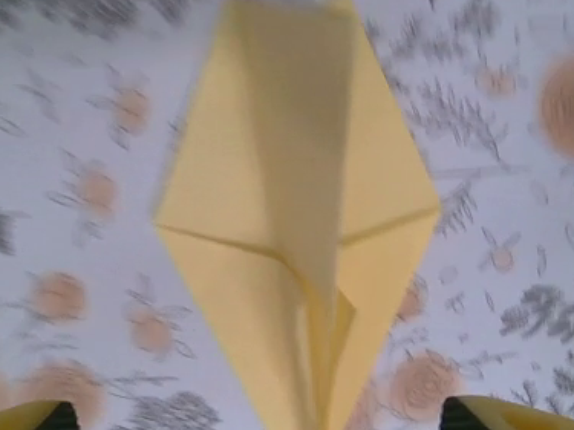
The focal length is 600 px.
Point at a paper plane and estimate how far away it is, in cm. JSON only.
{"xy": [296, 222], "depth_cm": 23.5}
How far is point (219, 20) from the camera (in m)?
0.243
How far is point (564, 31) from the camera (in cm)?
26.4
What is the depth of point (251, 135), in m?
0.243
